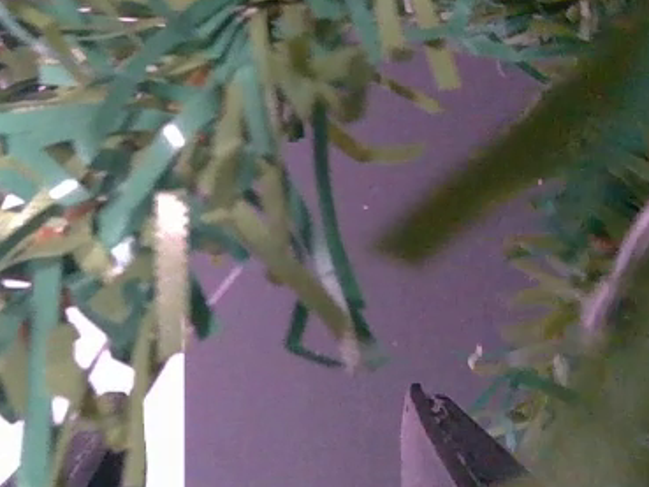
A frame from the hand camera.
Tell me whether point (268, 341) is closer to the camera than point (415, 188).
no

Tell me whether point (368, 407) is closer to the camera than point (264, 486).
yes

From where this photo was taken, how far away is point (387, 181) in centimeters? Round it. Leave out the unit.
42

How far off is point (400, 271) from whoever took this picture in centimeters? Round it. Leave out the unit.
42

distance from camera to point (459, 347) in centimeters? Round it. Leave out the unit.
38

